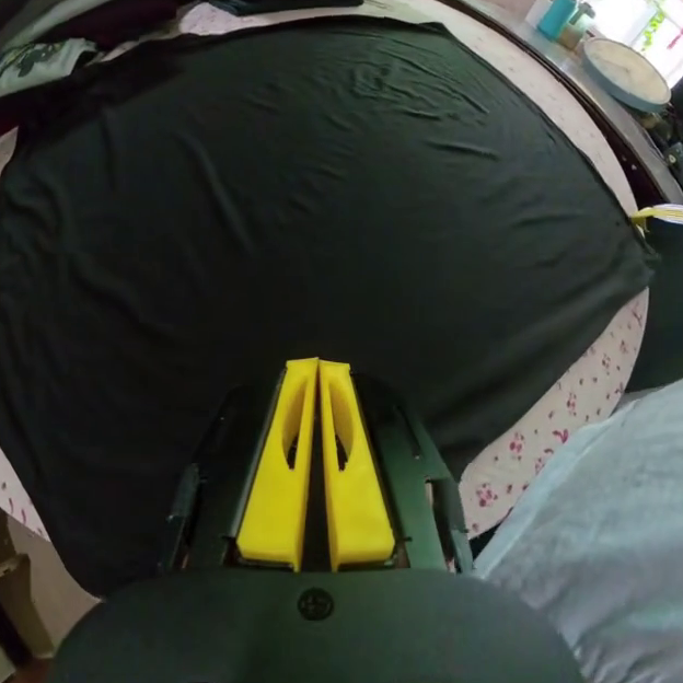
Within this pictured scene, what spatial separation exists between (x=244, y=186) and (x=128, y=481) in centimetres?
22.4

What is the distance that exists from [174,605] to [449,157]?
353 mm

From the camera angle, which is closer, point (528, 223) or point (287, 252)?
point (287, 252)

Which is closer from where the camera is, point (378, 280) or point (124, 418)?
point (124, 418)

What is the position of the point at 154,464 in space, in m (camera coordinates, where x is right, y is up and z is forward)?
(-0.112, -0.073, 0.154)

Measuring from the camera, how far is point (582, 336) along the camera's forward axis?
0.238 m

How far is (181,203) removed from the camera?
204 millimetres

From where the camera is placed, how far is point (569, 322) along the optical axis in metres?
0.237

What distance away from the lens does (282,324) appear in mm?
192

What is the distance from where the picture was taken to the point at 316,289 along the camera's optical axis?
202mm

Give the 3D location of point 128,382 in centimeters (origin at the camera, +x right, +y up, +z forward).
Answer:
(-13.4, -2.4, 16.4)

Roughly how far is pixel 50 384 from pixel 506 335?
33.4cm

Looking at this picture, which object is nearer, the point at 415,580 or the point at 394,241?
the point at 415,580

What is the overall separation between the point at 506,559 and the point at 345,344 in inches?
6.95

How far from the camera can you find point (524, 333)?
0.222m

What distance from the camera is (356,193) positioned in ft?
0.757

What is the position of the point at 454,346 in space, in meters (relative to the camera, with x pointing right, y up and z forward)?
(0.079, -0.003, 0.208)

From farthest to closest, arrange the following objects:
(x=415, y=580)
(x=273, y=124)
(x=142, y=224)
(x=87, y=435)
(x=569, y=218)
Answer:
(x=569, y=218)
(x=273, y=124)
(x=142, y=224)
(x=87, y=435)
(x=415, y=580)

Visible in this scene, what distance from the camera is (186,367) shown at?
17.4 centimetres

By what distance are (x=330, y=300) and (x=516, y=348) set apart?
146 millimetres

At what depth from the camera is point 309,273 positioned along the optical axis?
0.204 m

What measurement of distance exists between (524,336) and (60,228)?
39.1 centimetres

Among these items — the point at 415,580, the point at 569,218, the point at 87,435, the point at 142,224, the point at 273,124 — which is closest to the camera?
the point at 415,580
